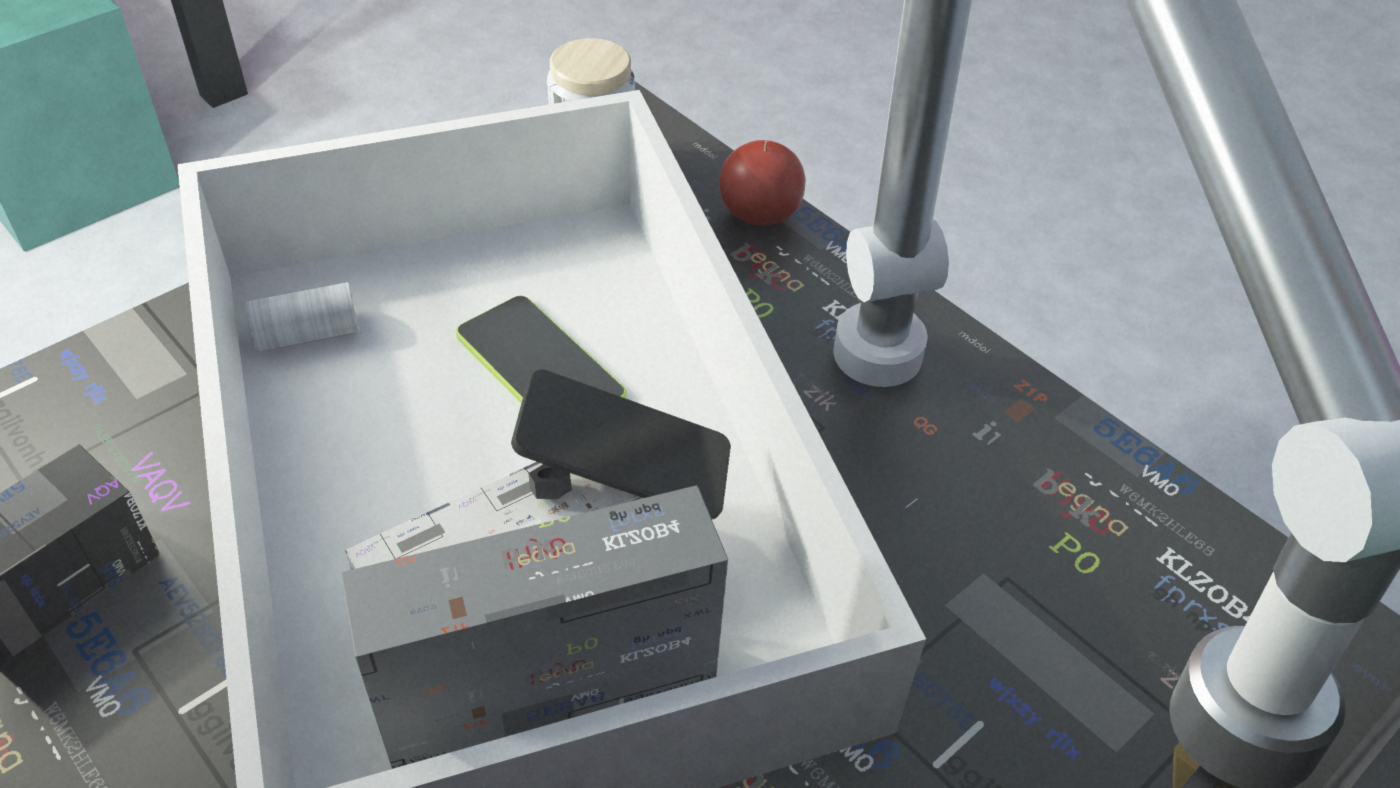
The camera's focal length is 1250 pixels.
Report the depth value at the phone at (x=528, y=347). Measure in cm. Leave out the unit.
106.2
Report the depth value at the cylinder at (x=301, y=316). Measure in cm. Leave out the unit.
103.8
Report the depth value at the box at (x=538, y=623). Measure in cm. Leave out the unit.
71.3
Report the depth value at point (x=180, y=266). Measure in cm. Leave out the unit.
206.5
Report the depth value at point (x=924, y=169). Measure in cm. Leave out the unit.
91.7
Report the depth value at the nut at (x=549, y=482). Measure in cm. Leave out the unit.
85.2
